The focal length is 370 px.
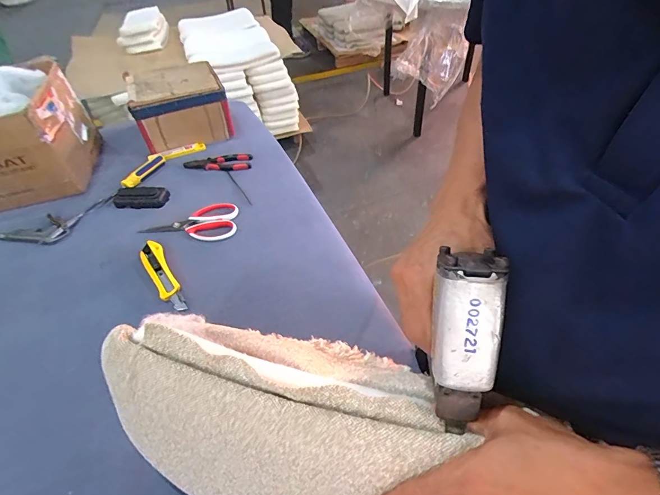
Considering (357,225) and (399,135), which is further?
(399,135)

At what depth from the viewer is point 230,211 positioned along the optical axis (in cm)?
75.2

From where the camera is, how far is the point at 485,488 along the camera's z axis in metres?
0.238

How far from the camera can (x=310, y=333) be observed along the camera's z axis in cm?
56.7

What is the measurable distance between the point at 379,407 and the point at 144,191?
733 mm

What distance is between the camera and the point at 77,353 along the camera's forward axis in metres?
0.560

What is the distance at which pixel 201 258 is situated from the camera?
0.672m

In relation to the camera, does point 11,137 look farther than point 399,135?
No

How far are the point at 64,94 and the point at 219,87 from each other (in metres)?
0.330

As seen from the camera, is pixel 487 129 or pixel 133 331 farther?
pixel 133 331

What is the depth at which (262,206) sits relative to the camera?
0.772 m

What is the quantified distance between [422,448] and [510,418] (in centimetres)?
6.6

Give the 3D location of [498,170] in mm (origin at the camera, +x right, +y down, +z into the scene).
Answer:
(116, -53, 255)

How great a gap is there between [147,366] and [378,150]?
2.096 m

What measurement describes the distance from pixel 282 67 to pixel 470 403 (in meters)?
1.959

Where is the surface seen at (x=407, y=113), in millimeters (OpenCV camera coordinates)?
(501, -872, 2400)

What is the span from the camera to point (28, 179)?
2.570ft

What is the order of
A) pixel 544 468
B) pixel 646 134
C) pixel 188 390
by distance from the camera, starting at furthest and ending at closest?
pixel 188 390 > pixel 544 468 > pixel 646 134

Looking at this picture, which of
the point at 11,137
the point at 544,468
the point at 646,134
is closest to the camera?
the point at 646,134

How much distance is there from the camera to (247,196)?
0.783 m

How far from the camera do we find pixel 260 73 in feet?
6.105

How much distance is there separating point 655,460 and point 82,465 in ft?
1.815

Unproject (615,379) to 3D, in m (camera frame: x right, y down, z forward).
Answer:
(0.168, 0.077, 0.217)
